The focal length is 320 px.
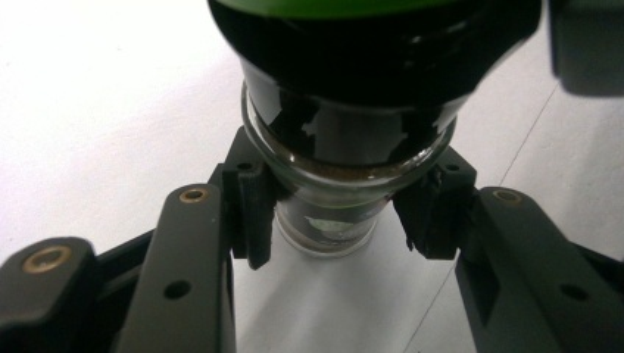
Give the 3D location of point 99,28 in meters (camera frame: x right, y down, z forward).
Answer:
(-0.118, -0.082, 0.175)

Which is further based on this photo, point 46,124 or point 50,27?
point 50,27

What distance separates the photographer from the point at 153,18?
0.587 feet

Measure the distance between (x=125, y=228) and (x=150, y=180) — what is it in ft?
0.074

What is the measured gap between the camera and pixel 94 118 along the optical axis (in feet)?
0.499

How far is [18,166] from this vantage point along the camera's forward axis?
0.141 metres

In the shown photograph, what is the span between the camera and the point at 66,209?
134 millimetres

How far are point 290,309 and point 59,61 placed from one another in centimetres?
17.2

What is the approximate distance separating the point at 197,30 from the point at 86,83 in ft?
0.207

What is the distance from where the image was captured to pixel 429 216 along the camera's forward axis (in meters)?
0.064

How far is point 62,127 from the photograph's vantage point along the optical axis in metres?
0.150

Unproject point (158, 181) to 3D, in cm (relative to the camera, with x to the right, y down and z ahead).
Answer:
(-6.7, 0.2, 13.9)

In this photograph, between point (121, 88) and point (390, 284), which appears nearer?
point (390, 284)

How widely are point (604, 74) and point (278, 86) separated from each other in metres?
0.038

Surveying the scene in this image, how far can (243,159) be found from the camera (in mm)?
65

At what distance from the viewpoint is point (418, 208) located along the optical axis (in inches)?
2.73

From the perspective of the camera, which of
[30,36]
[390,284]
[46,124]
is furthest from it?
[30,36]
